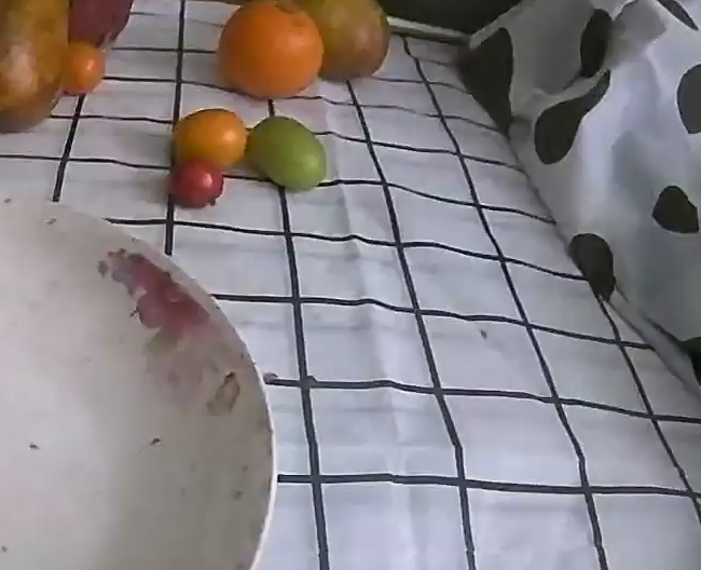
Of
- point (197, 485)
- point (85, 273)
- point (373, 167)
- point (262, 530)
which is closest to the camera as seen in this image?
point (262, 530)

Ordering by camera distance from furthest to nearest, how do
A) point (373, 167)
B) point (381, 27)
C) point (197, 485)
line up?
point (381, 27), point (373, 167), point (197, 485)

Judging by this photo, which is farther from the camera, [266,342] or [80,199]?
[80,199]

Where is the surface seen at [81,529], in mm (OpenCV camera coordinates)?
(-71, 64, 198)

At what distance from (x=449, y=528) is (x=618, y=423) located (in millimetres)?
92

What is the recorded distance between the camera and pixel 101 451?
219mm

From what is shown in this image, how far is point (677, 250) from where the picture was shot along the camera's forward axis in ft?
1.133

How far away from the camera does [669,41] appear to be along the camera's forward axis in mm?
389

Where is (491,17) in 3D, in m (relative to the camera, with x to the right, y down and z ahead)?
(0.090, -0.167, 0.480)

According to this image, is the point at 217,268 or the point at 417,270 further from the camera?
the point at 417,270

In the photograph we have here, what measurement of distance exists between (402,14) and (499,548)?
0.354 metres

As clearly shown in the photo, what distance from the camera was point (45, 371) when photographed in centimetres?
23.4

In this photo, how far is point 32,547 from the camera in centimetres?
19.0

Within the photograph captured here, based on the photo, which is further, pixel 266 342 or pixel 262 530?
pixel 266 342

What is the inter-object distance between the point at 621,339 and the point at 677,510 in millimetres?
87

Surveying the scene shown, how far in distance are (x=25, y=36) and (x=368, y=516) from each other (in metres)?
0.248

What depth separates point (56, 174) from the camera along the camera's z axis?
1.055ft

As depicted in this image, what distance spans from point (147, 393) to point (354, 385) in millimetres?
71

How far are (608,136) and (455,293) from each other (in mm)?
132

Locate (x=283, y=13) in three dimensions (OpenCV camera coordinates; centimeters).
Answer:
(-3.0, -13.5, 38.4)

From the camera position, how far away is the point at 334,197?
0.353 m

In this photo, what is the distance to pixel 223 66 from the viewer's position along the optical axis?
1.303 feet

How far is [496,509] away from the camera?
24.3 cm
